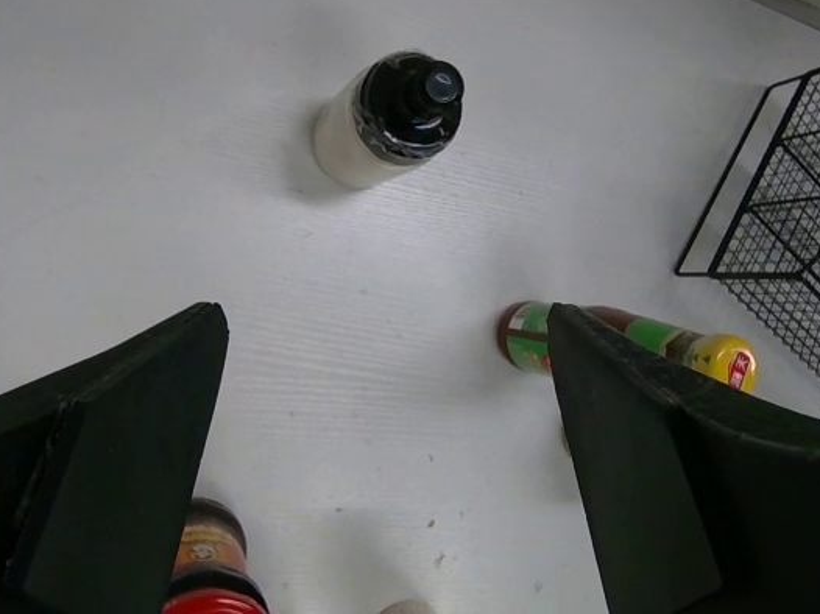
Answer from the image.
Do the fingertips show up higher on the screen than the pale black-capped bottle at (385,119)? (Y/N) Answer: N.
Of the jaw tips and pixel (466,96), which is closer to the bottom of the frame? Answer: The jaw tips are closer to the bottom edge than pixel (466,96).
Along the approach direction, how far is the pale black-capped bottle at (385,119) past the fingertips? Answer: 16.9 cm in the pointing direction.
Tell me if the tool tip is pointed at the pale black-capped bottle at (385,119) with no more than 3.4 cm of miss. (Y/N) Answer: N
